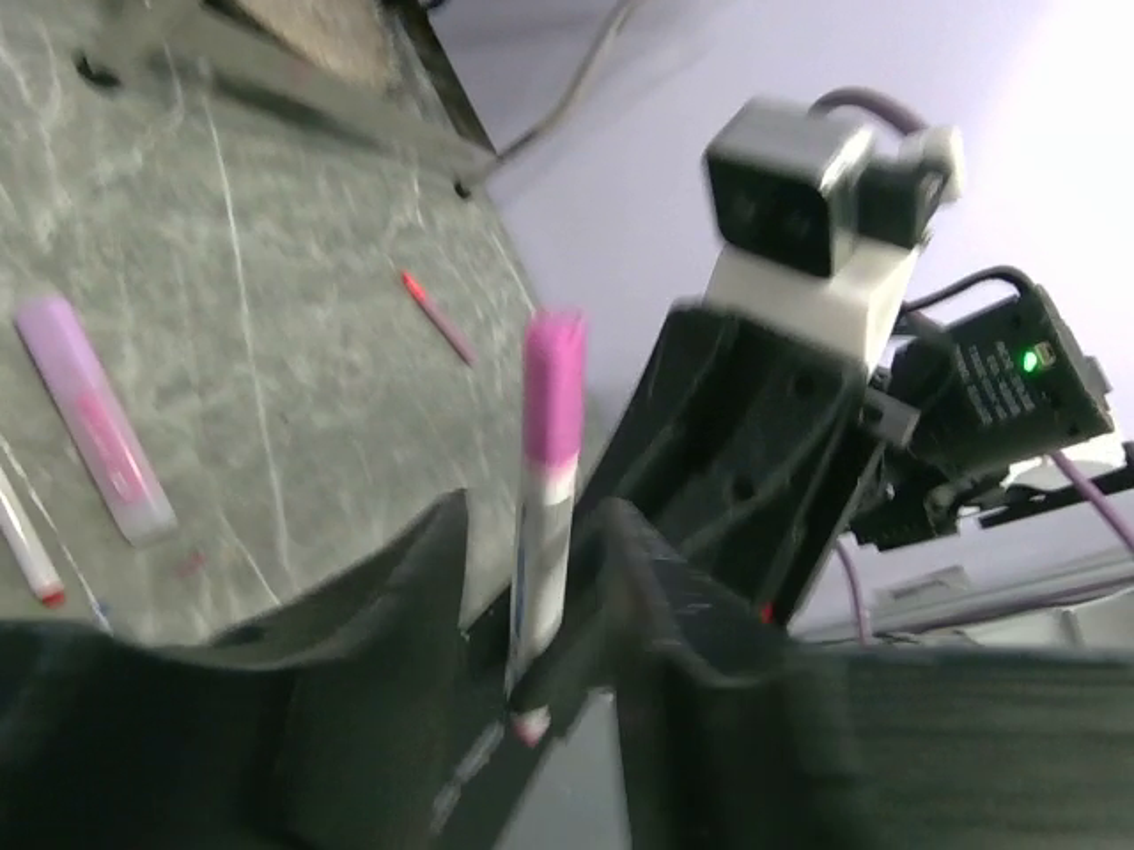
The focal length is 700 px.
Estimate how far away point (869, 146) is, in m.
0.18
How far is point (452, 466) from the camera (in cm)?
55.5
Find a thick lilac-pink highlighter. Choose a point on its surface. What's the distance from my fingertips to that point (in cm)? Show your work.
Where the fingertips would meet: at (536, 512), depth ≈ 14.9 cm
Thick lilac-pink highlighter: at (48, 326), depth ≈ 30.8 cm
Forward = object depth − fingertip depth = 30.8 − 14.9 = 15.9 cm
Right of the fingertips ≈ -22.6 cm
Down from the fingertips ≈ -6.4 cm
Straight-line distance = √(forward² + right² + down²) = √(15.9² + (-22.6)² + (-6.4)²) = 28.4 cm
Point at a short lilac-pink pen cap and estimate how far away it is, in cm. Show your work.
Location: (557, 335)
Edges: (525, 388), (583, 388)
Apparent span = 583 − 525 = 58 px
True span ≈ 1.1 cm
Distance from the camera = focal length × true span / apparent span = 700 × 1.1 / 58 = 13.3 cm
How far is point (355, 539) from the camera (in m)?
0.44
